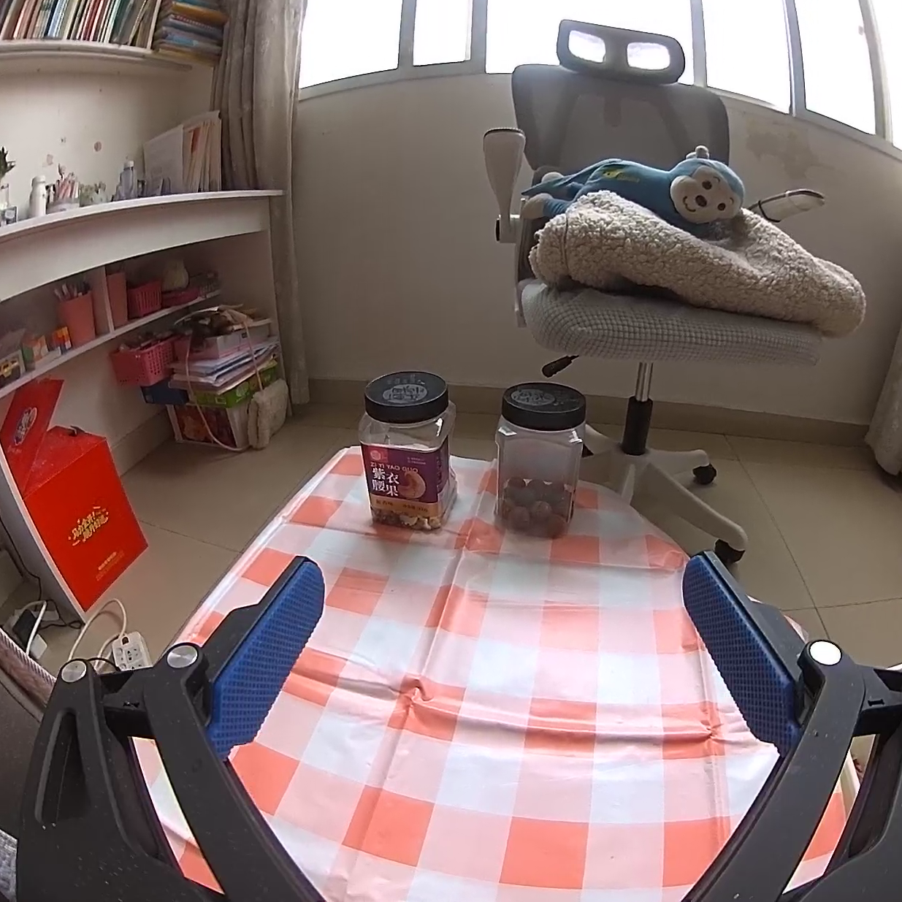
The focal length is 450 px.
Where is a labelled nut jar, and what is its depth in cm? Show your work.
Position in the image: (543, 418)
Edges: (497, 453), (579, 464)
Size in pixels = sqrt((579 - 497)^2 + (464 - 453)^2) = 83 px
True size: about 9.1 cm
Distance from the camera = focal length * true size / size in pixels = 450 * 9.1 / 83 = 49.3 cm
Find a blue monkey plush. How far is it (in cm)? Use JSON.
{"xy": [701, 191], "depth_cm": 52.0}
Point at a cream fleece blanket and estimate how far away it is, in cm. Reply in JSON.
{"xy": [608, 244], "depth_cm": 51.3}
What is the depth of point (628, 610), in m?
0.42
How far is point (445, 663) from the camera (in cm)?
36.1
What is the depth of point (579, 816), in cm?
23.2
